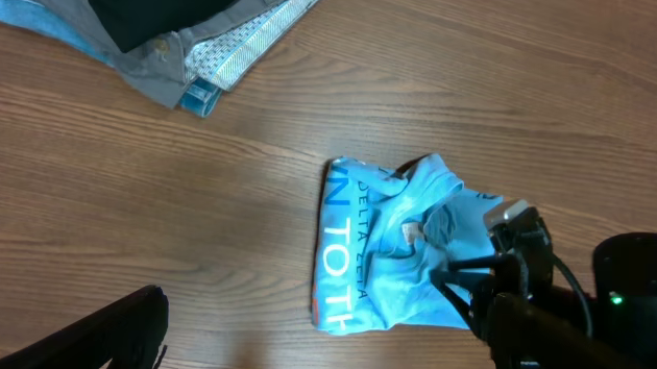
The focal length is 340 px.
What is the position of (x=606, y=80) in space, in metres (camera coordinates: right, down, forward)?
(0.411, -0.153, 0.494)

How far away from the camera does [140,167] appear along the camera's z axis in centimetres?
39.7

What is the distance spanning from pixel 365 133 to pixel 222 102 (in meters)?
0.181

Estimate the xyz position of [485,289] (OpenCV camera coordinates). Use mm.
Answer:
(143, 96, 307)

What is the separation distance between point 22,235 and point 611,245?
1.840ft

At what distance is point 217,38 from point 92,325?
321mm

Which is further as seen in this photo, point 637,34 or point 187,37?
point 637,34

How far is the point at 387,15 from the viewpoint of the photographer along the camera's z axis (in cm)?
43.7

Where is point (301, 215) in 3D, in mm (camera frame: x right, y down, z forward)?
(-33, 39, 430)

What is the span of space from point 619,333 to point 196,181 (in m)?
0.415

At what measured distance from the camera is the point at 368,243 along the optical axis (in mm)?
410

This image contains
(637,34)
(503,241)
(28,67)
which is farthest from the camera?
(637,34)

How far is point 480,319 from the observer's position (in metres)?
0.318

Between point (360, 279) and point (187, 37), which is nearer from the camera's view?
point (187, 37)

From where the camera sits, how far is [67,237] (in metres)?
0.388

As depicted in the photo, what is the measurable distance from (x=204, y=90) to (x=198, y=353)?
0.317m

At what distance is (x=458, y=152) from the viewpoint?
0.461 metres

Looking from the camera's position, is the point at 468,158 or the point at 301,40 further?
the point at 468,158

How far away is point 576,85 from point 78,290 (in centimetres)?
71.0

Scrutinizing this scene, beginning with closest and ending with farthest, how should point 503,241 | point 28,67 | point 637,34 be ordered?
point 503,241 < point 28,67 < point 637,34

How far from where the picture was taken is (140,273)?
0.402 meters

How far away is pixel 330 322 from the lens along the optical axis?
0.402 m

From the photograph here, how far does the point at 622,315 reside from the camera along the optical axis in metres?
0.222
